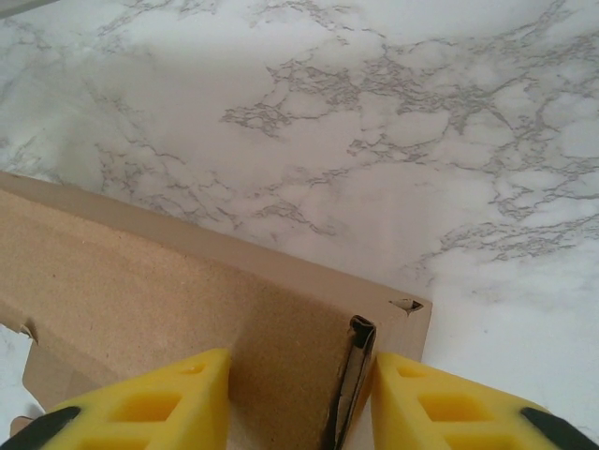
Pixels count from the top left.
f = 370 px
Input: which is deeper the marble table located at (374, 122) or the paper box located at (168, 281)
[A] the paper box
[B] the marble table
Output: B
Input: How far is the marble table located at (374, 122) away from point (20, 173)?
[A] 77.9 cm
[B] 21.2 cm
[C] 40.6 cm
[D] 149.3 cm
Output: C
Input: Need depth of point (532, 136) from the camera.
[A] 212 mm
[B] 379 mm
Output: A
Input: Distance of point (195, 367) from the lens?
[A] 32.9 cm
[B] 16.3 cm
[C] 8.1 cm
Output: C
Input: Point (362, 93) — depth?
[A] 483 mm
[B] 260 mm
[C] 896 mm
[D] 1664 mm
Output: B
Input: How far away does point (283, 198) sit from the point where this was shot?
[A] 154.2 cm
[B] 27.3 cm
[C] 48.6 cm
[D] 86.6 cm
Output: B
